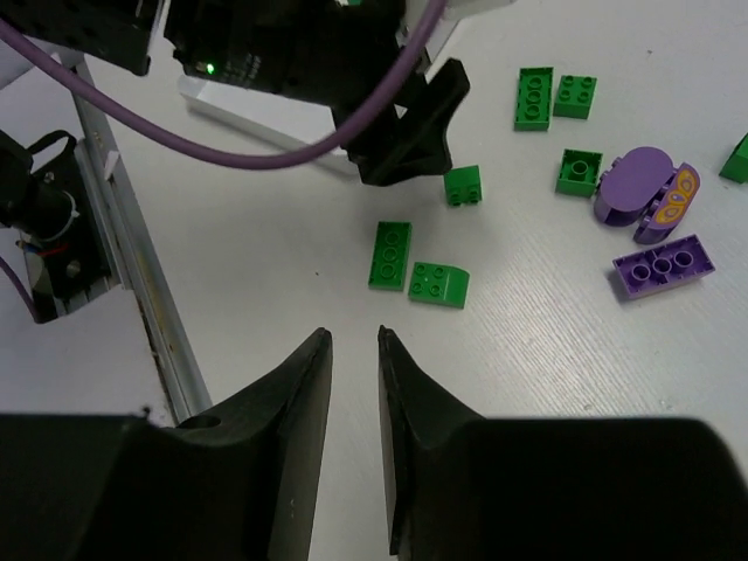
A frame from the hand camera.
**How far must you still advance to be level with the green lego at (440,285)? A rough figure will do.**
17 cm

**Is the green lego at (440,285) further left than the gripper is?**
nope

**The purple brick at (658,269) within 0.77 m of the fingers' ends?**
yep

